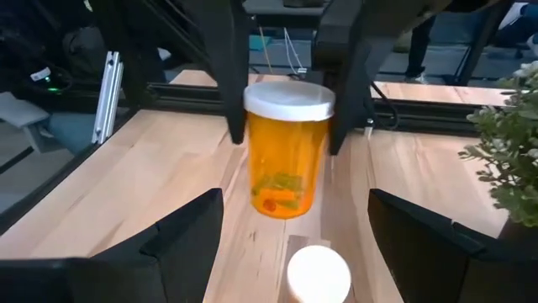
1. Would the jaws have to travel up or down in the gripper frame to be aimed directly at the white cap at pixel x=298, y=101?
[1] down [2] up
2
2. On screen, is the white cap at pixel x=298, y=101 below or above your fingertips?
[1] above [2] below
1
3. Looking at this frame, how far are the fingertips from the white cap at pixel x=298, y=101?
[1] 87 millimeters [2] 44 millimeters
2
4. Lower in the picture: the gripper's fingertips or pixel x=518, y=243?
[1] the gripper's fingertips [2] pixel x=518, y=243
2
